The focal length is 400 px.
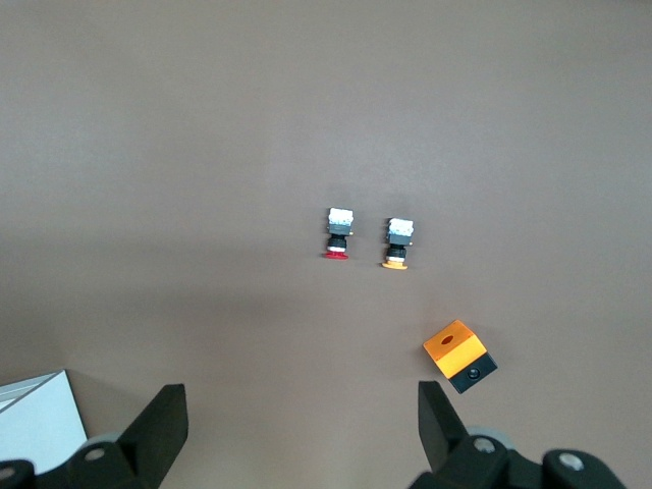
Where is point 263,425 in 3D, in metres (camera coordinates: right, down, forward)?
(-0.110, 0.302, 0.661)

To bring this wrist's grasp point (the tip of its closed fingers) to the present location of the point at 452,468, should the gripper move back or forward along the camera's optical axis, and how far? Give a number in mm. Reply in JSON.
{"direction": "back", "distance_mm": 67}

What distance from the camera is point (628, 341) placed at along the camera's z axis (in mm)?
654

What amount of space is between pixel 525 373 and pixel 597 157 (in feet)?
1.210

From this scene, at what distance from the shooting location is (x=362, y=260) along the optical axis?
629 mm

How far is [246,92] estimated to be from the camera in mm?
593

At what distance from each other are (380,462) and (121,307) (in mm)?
505

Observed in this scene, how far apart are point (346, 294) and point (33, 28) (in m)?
0.615

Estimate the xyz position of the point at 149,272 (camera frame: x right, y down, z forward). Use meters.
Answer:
(-0.285, 0.042, 0.624)

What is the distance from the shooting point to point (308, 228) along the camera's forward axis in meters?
0.621

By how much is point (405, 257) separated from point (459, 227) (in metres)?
0.097

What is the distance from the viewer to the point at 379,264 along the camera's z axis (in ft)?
2.068

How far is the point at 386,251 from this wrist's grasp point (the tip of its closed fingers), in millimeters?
478

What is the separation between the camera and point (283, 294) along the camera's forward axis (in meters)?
0.633

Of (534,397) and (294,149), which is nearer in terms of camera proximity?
(294,149)

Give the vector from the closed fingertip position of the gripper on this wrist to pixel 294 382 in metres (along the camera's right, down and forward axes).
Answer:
(-0.045, 0.166, 0.489)

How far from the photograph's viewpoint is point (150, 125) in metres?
0.597

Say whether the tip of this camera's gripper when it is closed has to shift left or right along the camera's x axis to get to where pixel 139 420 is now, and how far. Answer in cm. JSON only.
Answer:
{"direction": "left", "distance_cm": 5.0}

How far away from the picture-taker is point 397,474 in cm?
67.9

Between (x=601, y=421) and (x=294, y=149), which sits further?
(x=601, y=421)

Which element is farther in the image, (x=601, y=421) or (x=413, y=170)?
(x=601, y=421)

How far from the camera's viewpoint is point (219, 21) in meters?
0.579

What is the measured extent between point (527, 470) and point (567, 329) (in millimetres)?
654

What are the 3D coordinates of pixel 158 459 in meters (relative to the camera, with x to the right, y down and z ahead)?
(-0.055, 0.069, 0.126)

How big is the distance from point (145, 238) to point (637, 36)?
81.7 centimetres
